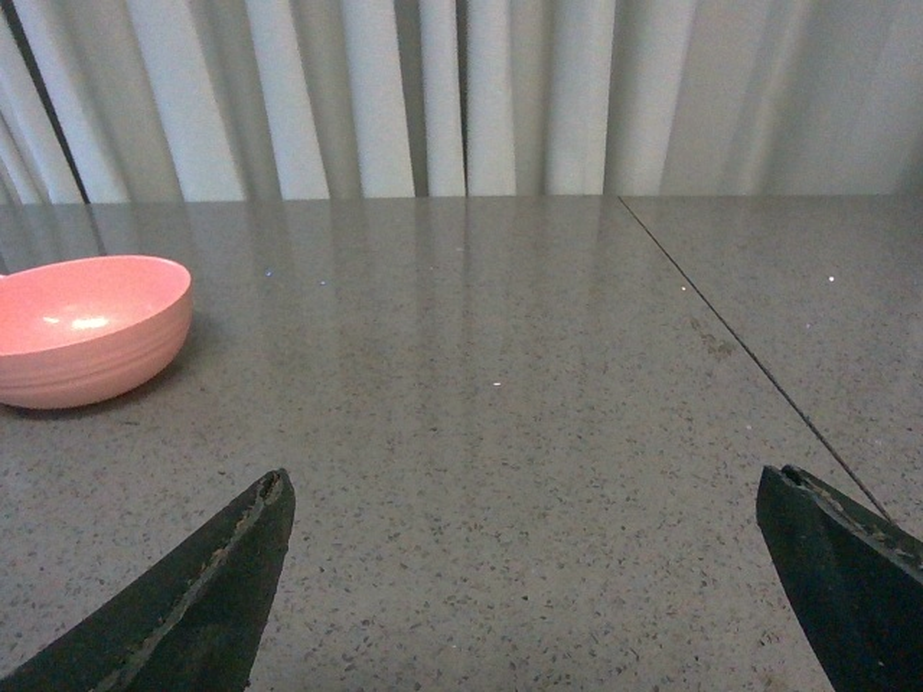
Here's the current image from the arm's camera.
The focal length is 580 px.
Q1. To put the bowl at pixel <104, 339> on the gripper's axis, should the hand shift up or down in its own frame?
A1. Down

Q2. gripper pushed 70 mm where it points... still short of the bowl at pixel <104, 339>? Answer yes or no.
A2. Yes

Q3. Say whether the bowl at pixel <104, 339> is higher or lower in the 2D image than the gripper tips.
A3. Higher

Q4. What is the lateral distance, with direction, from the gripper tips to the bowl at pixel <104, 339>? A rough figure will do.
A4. 184 mm to the left

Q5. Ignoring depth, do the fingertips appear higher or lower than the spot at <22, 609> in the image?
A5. Higher

